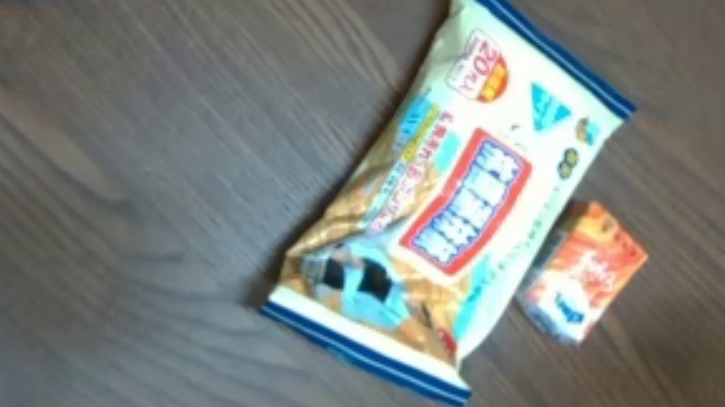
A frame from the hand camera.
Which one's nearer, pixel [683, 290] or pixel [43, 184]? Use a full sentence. In this photo, of pixel [683, 290] and pixel [43, 184], the one closer to the camera is pixel [43, 184].
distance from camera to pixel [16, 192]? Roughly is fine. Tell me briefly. The camera's distance to pixel [16, 192] comes out to 42 centimetres.
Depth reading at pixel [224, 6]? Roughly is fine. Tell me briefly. Pixel [224, 6] lies at roughly 45 centimetres from the camera.
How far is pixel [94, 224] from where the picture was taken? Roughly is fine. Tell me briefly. The camera's distance to pixel [94, 224] comes out to 43 centimetres.
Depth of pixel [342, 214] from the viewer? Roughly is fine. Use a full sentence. Seen from the camera, pixel [342, 214] lies at a depth of 45 centimetres.
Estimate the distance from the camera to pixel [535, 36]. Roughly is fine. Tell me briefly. The depth at pixel [535, 36] is 47 centimetres.
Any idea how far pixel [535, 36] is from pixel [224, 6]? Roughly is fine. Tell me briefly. As the crow flies, pixel [535, 36] to pixel [224, 6] is 18 centimetres.
